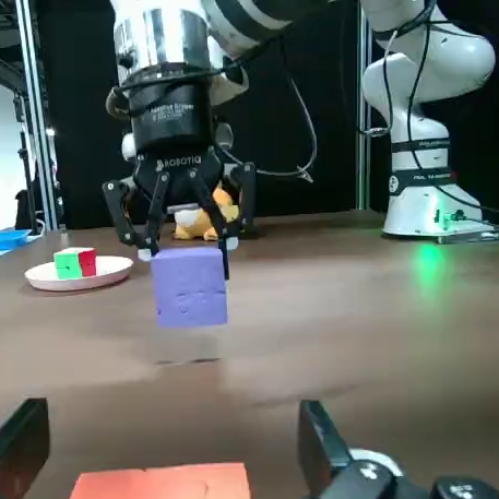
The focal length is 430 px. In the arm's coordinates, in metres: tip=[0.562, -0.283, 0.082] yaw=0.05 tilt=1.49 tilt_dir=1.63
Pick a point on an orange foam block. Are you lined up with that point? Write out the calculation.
Orange foam block: pixel (204, 494)
Spot straight below the gripper: (182, 460)
Gap right in the image ≈ 0.009 m
Gap up in the image ≈ -0.017 m
Image right, in the arm's axes = (cos(yaw), sin(yaw)) = (cos(0.05), sin(0.05)) = (0.999, 0.050)
Image up, in the arm's axes = (-sin(yaw), cos(yaw)) = (-0.050, 0.999)
Move = gap right * image right + gap up * image up = 0.009 * (0.999, 0.050) + (-0.017) * (-0.050, 0.999) = (0.010, -0.017) m
New position = tip + move = (0.562, -0.283) + (0.010, -0.017) = (0.572, -0.300) m
Distance to move = sqrt(0.010^2 + (-0.017)^2) = 0.01972 m
Lined up (within 0.02 m)? 0.01972 < 0.02, so yes
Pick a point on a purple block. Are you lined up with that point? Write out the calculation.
Purple block: pixel (188, 273)
Spot straight below the gripper: (182, 460)
Gap right in the image ≈ -0.001 m
Gap up in the image ≈ 0.176 m
Image right, in the arm's axes = (cos(yaw), sin(yaw)) = (cos(0.05), sin(0.05)) = (0.999, 0.050)
Image up, in the arm's axes = (-sin(yaw), cos(yaw)) = (-0.050, 0.999)
Move = gap right * image right + gap up * image up = -0.001 * (0.999, 0.050) + 0.176 * (-0.050, 0.999) = (-0.010, 0.176) m
New position = tip + move = (0.562, -0.283) + (-0.010, 0.176) = (0.552, -0.107) m
Distance to move = sqrt((-0.010)^2 + 0.176^2) = 0.176 m
Lined up (within 0.02 m)? 0.176 >= 0.02, so no
